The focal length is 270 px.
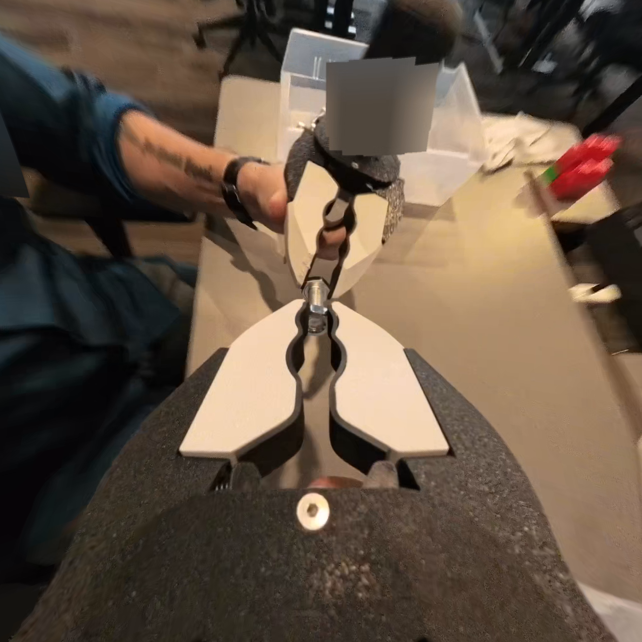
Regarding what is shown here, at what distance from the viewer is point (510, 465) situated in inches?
2.39

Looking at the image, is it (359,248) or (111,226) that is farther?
(111,226)

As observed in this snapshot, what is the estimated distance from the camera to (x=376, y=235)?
18.9 centimetres

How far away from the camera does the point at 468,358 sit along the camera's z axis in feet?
1.201

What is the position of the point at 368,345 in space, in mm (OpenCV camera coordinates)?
(17, 9, 97)

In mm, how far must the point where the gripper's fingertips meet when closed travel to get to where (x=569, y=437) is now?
411

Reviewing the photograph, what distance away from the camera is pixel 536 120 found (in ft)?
6.672

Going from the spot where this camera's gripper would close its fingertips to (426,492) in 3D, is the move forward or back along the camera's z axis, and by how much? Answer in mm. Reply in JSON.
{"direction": "back", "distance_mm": 88}

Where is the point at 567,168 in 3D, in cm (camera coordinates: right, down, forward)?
(45.3, -28.2, 49.6)

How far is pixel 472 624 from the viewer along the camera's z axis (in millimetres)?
38

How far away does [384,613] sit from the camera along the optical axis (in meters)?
0.039

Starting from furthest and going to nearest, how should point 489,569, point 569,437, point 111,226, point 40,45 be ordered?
point 40,45
point 111,226
point 569,437
point 489,569

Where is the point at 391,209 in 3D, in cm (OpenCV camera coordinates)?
(5.3, -8.4, 20.3)

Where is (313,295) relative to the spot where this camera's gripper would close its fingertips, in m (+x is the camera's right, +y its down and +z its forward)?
(-0.002, -0.007, 0.020)

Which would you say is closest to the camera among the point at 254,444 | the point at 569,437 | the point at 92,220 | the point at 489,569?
the point at 489,569

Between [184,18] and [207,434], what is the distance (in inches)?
114.85

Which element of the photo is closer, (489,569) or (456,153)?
(489,569)

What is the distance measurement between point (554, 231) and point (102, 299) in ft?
2.617

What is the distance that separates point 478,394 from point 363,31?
298.4cm

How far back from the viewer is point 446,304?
39.3 cm

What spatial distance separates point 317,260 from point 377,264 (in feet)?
0.291

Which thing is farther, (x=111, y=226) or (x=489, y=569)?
(x=111, y=226)

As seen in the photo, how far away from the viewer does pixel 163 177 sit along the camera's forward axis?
330mm

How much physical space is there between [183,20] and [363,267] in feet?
9.171

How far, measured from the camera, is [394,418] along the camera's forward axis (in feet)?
0.233

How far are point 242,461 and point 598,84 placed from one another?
3503mm

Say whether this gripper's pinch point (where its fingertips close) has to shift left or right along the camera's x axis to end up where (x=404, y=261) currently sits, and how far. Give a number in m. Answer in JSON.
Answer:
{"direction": "right", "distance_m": 0.128}
